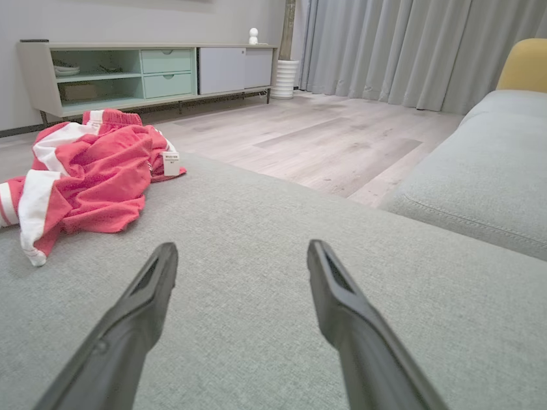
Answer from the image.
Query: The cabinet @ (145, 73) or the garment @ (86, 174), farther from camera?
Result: The cabinet
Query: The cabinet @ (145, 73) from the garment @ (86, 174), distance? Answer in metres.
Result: Approximately 1.94 m
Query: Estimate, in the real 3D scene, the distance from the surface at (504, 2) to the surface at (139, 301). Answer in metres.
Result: Approximately 3.76 m
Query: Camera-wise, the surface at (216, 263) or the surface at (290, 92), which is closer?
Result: The surface at (216, 263)
